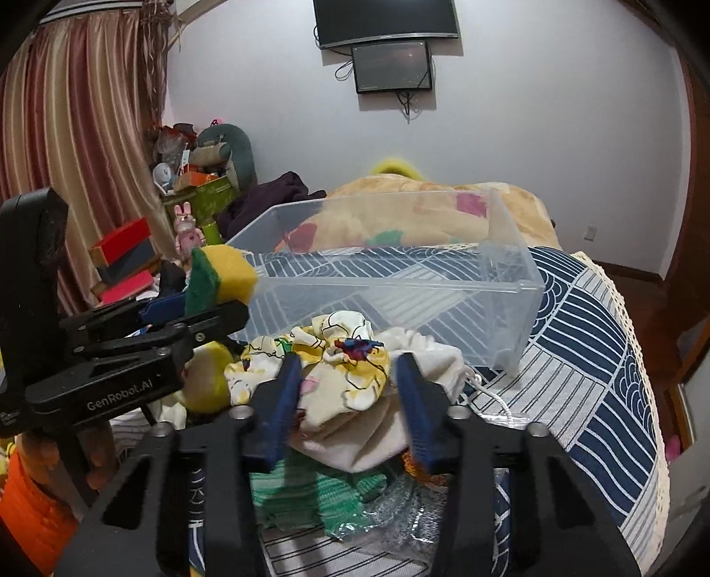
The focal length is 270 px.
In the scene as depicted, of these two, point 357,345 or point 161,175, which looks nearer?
point 357,345

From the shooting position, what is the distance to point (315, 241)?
1.105 ft

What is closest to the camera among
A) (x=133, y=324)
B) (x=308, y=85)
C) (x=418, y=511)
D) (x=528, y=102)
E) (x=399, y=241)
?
(x=418, y=511)

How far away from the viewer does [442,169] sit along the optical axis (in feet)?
4.372

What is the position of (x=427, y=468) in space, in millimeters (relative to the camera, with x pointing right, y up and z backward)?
(22, -48, -62)

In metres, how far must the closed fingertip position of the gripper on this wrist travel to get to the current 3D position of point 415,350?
0.034

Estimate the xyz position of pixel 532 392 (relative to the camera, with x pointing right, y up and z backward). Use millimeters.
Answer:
(121, -64, -142)

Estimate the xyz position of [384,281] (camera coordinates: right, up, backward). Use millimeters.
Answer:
(20, 7, -146)

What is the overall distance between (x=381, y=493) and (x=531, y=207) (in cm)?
80.1

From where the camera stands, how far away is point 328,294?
163 millimetres

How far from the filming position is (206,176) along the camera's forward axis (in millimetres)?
1374

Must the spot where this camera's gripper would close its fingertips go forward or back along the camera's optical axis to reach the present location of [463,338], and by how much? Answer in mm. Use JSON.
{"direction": "forward", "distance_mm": 26}

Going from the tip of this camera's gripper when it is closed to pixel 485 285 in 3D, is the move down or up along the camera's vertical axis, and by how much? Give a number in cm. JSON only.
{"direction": "up", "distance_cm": 4.1}

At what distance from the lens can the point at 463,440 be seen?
6.3 cm

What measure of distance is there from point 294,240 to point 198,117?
77.21 inches

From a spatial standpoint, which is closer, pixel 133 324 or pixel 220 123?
pixel 133 324

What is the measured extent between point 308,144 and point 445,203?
149.1cm

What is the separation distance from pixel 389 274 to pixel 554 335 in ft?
0.554

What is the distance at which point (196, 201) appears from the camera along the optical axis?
4.426 feet

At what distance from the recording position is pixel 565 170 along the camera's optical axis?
1.049 metres

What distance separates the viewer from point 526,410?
13.3cm

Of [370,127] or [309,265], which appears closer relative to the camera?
[309,265]

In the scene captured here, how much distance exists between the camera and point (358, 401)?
3.67 inches

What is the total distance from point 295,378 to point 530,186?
1.640 m

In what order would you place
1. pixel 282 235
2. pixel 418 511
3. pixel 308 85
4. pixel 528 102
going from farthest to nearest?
pixel 308 85, pixel 528 102, pixel 282 235, pixel 418 511

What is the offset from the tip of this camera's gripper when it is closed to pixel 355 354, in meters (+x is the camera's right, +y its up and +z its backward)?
(0.002, 0.012, 0.020)

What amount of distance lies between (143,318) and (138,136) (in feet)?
6.688
